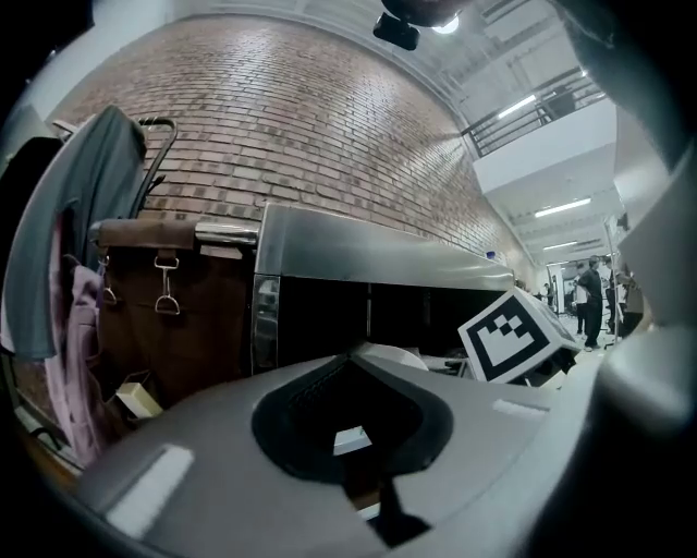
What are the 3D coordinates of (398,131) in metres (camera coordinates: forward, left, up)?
(1.109, -0.438, 1.237)

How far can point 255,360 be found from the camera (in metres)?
0.133

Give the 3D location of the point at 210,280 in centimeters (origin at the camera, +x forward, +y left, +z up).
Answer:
(15.4, 15.3, -0.6)

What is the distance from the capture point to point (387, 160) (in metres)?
0.963

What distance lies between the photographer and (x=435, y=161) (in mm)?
1310

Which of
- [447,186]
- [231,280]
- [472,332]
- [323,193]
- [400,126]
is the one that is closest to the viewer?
[472,332]

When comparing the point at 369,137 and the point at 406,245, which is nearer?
the point at 406,245

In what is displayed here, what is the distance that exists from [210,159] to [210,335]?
0.778 meters

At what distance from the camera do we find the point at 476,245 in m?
1.454

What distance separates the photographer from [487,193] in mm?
1891

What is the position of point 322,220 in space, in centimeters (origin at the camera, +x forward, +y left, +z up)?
(17.6, 2.7, 6.0)

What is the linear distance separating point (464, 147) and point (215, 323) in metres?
3.657

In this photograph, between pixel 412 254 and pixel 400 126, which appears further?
pixel 400 126

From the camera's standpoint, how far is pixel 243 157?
55.4 cm

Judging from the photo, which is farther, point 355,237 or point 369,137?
point 369,137

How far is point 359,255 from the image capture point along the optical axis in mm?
188

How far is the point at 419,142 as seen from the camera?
49.26 inches

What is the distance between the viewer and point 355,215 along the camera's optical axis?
0.781m

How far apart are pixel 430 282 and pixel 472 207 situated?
6.755 ft

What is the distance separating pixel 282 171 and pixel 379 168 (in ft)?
1.977

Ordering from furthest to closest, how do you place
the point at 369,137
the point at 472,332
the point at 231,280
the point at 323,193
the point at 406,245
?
the point at 369,137 → the point at 323,193 → the point at 406,245 → the point at 231,280 → the point at 472,332

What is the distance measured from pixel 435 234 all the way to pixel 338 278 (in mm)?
1152

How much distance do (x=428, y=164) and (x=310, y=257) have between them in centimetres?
165.1
